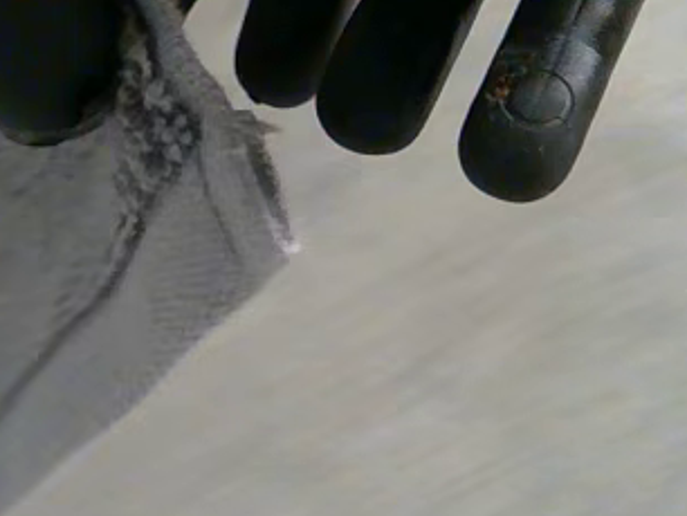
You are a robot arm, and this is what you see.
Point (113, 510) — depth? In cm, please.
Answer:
51.6
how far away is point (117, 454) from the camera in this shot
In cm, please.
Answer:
51.9
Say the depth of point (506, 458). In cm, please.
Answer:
53.4
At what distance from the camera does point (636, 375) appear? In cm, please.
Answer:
54.4
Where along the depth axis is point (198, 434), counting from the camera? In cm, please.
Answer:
52.3
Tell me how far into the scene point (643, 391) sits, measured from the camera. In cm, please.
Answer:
54.3
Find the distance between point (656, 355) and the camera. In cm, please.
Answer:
54.5
